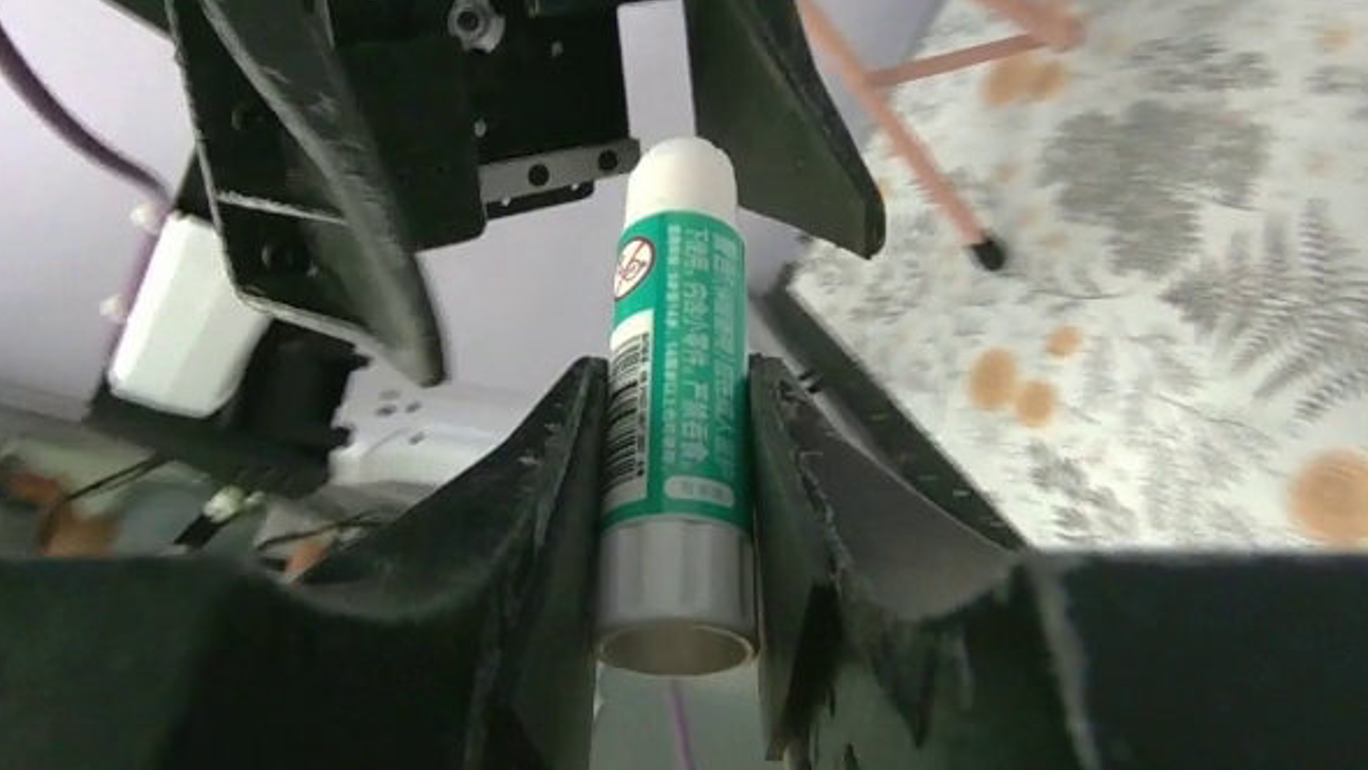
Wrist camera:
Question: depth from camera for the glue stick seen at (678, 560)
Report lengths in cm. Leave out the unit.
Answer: 11.3

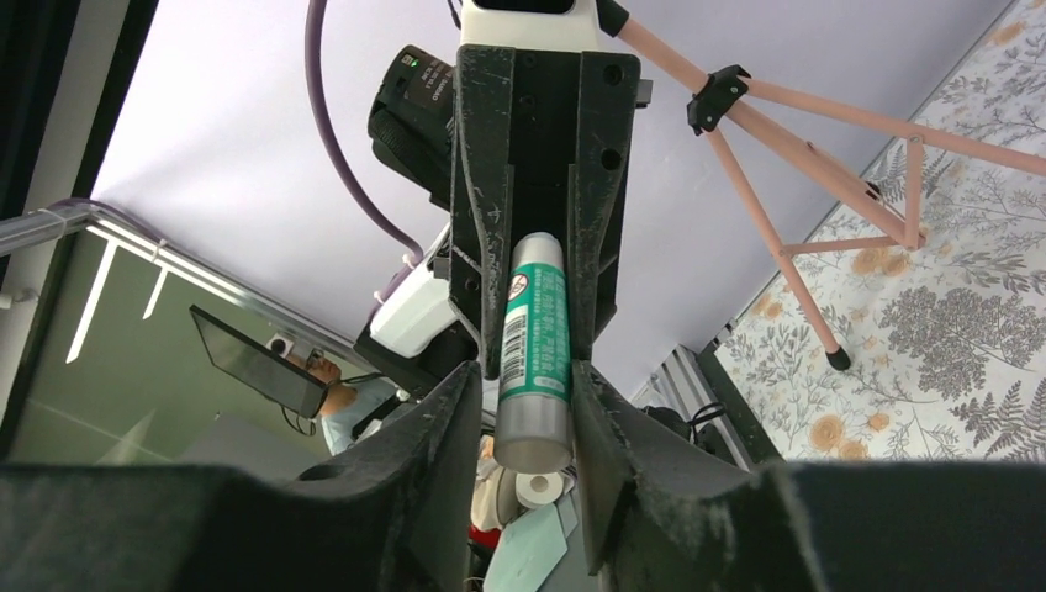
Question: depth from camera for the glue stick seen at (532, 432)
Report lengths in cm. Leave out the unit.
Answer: 12.6

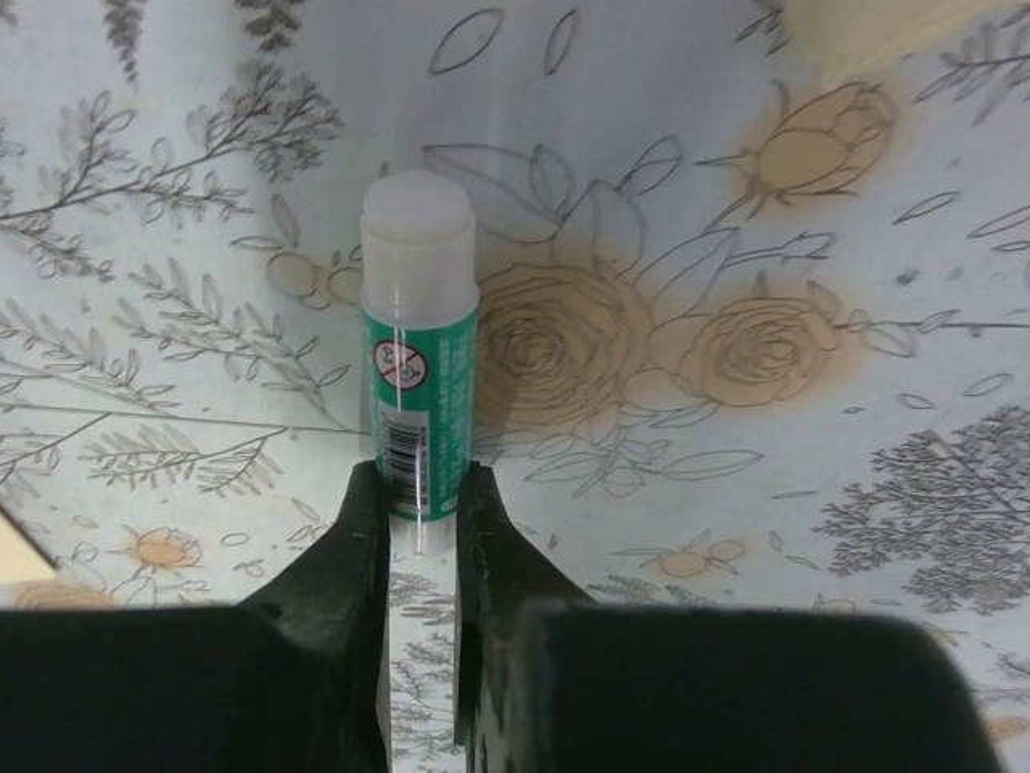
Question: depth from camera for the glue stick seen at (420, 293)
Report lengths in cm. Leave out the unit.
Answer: 10.3

